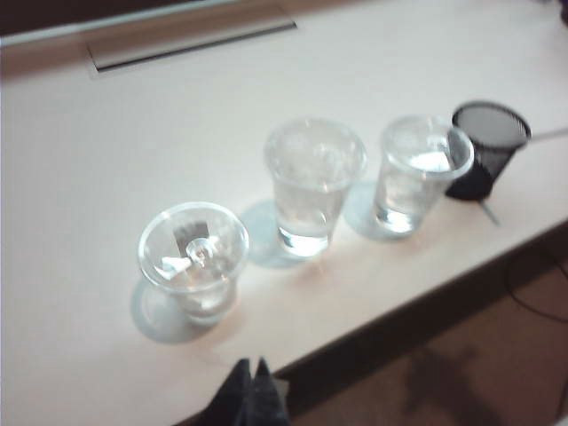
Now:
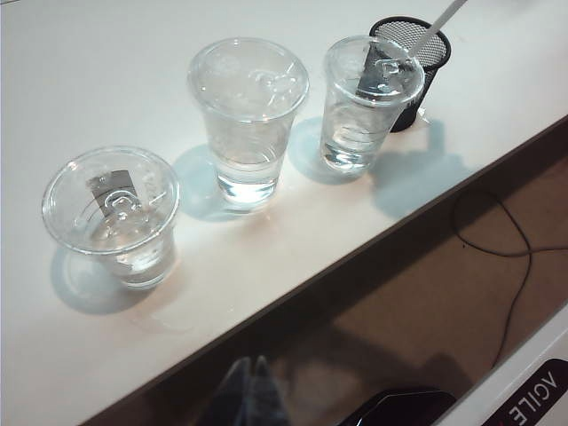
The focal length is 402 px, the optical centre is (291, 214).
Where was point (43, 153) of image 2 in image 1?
[133, 197]
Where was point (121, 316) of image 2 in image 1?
[185, 347]
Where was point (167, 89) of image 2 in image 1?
[239, 146]
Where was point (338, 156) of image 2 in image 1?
[388, 218]
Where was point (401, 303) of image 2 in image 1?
[448, 361]
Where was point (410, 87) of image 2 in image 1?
[459, 162]
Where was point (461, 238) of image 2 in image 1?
[515, 299]
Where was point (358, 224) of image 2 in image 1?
[405, 282]
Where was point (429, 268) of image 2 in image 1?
[480, 328]
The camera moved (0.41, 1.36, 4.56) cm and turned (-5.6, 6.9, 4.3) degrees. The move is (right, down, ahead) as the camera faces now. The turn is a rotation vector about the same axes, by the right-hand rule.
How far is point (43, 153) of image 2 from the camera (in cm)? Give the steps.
Same point in image 1: (133, 197)
Lens distortion: small
Without the rotation = (133, 197) rotated by (5.6, -6.9, -4.3) degrees = (70, 170)
Shift in x = 70 - 43 = 27 px
Pixels from centre = 70 - 291 = -221 px
Depth = (focal length * move right - pixels from centre * move ahead) / shift = (402 * 0.41 - (-221) * 4.56) / 27 = (164.82 - (-1007.76)) / 27 = 1172.58 / 27 = 43.4 cm
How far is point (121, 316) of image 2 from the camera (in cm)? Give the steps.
Same point in image 1: (185, 347)
Lens distortion: small
Without the rotation = (185, 347) rotated by (5.6, -6.9, -4.3) degrees = (144, 318)
Shift in x = 144 - 121 = 23 px
Pixels from centre = 144 - 291 = -147 px
Depth = (focal length * move right - pixels from centre * move ahead) / shift = (402 * 0.41 - (-147) * 4.56) / 23 = (164.82 - (-670.32)) / 23 = 835.14 / 23 = 36.3 cm
